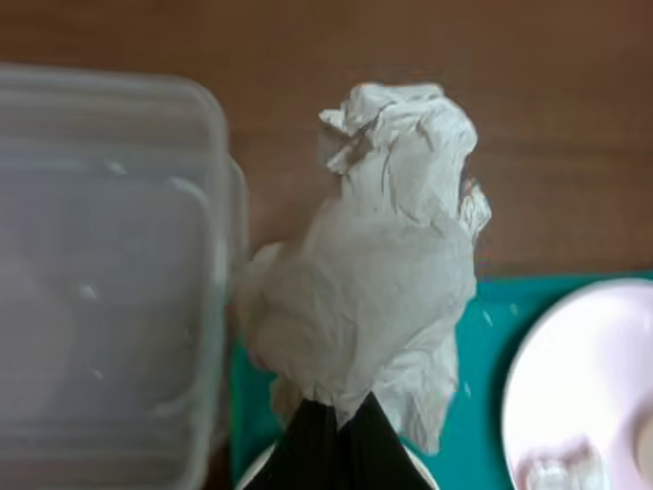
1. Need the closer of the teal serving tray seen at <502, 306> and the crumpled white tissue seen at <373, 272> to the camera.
the crumpled white tissue
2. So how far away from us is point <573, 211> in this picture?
31.3 centimeters
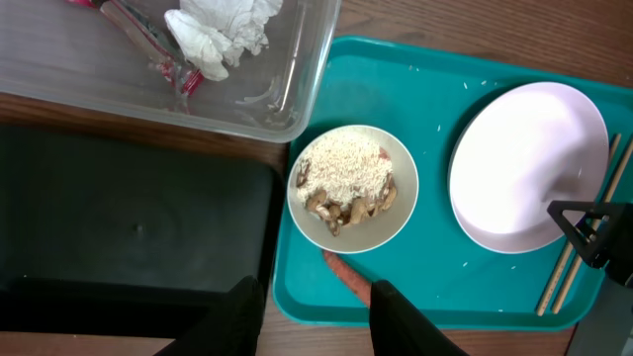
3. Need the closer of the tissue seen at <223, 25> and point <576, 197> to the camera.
the tissue seen at <223, 25>
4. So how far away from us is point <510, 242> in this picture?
37.0 centimeters
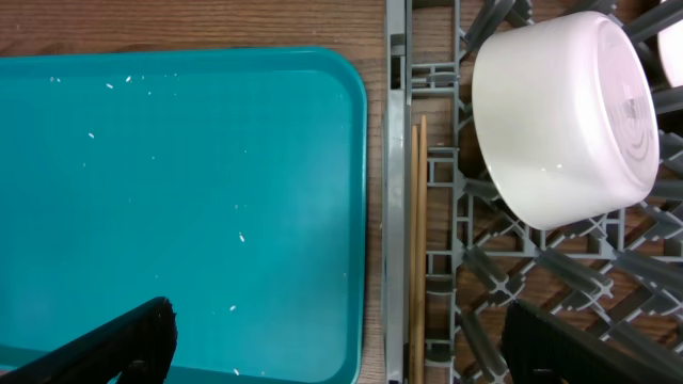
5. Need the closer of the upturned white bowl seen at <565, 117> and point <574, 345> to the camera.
point <574, 345>
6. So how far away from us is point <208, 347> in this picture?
32.0 centimeters
